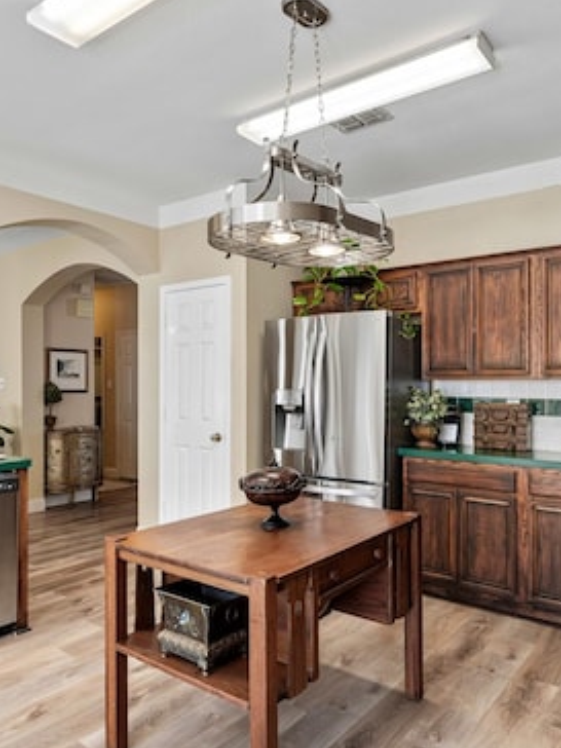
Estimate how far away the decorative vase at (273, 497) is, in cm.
231.8
